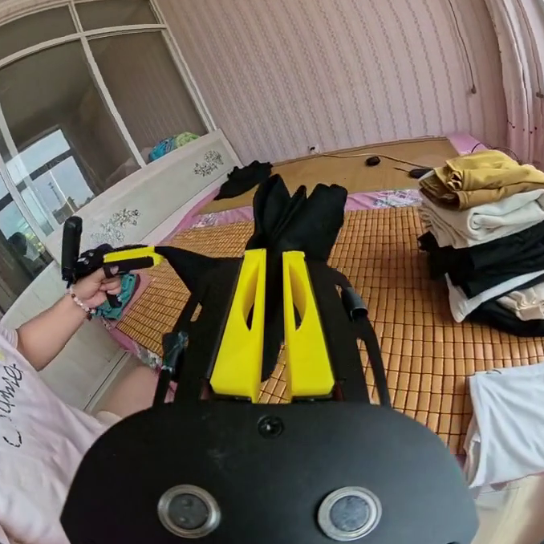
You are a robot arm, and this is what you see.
camera depth of the spot at (211, 83) = 1.67 m
farther from viewpoint the spot at (444, 204) vs the spot at (393, 105) = the spot at (393, 105)
estimated depth of the spot at (131, 188) = 1.43 m
